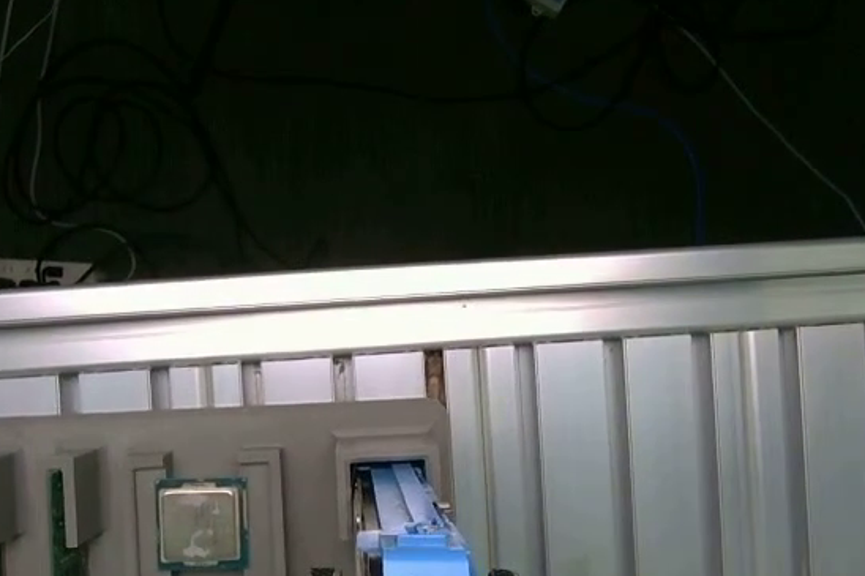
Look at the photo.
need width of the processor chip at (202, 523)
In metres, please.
My estimate is 0.036 metres.

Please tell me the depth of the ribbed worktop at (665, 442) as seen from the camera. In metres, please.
Estimated at 0.274 metres.

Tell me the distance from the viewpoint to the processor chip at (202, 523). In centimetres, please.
25.0 centimetres.

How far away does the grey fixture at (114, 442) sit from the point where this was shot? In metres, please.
It's 0.261 metres away.

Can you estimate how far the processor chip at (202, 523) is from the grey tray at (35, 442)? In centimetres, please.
Approximately 8.1 centimetres.

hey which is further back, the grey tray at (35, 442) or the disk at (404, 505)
The farther one is the grey tray.

